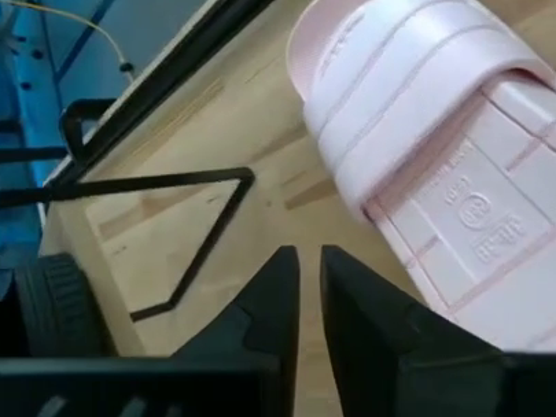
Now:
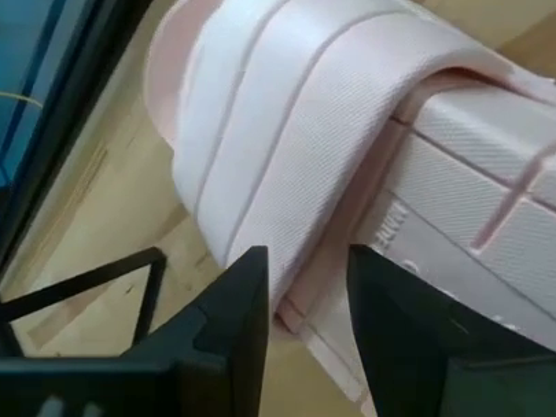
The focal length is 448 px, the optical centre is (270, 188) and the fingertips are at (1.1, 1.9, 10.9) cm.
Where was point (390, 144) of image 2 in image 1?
[471, 106]
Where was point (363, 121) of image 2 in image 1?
[456, 91]
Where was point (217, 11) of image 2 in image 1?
[370, 1]
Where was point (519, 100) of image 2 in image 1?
[555, 95]
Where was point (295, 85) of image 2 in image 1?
[417, 62]
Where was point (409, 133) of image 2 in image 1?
[486, 100]
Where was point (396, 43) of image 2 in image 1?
[488, 47]
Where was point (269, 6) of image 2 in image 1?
[410, 8]
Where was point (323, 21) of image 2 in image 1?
[444, 25]
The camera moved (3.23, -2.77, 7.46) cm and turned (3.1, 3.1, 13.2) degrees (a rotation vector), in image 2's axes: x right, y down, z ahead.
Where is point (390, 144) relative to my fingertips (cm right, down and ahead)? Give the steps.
In image 1: (471, 106)
Lens distortion: small
Without the rotation = (471, 106) rotated by (-3.1, -3.1, -13.2) degrees = (420, 93)
Disparity in y = 93 - 144 = -51 px
Pixels from centre = 93 - 188 = -95 px
Depth = (focal length · move down - pixels from centre · move ahead) / disparity = (448 · (-2.77) - (-95) · 7.46) / (-51) = (-1240.96 - (-708.7)) / (-51) = -532.26 / (-51) = 10.4 cm
Right of the camera = (x - centre x) · depth / focal length = (390 - 270) · 10.4 / 448 = 2.8 cm
Down from the camera = (y - centre y) · depth / focal length = (144 - 188) · 10.4 / 448 = -1.0 cm
From the fingertips = (right, down, depth) - fingertips = (2.8, -1.0, 10.4) - (1.1, 1.9, 10.9) = (1.7, -2.9, -0.5) cm
If I closed now, would that point be between the fingertips? no
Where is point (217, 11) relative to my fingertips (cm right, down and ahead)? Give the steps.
In image 1: (370, 1)
Lens distortion: small
Without the rotation = (370, 1) rotated by (-3.1, -3.1, -13.2) degrees = (302, 16)
Disparity in x = 302 - 217 = 85 px
Pixels from centre = 302 - 270 = 32 px
Depth = (focal length · move right - pixels from centre · move ahead) / disparity = (448 · 3.23 - 32 · 7.46) / 85 = (1447.04 - 238.72) / 85 = 1208.32 / 85 = 14.2 cm
Right of the camera = (x - centre x) · depth / focal length = (217 - 270) · 14.2 / 448 = -1.7 cm
Down from the camera = (y - centre y) · depth / focal length = (11 - 188) · 14.2 / 448 = -5.6 cm
From the fingertips = (right, down, depth) - fingertips = (-1.7, -5.6, 14.2) - (1.1, 1.9, 10.9) = (-2.8, -7.5, 3.3) cm
If I closed now, would that point be between the fingertips? no
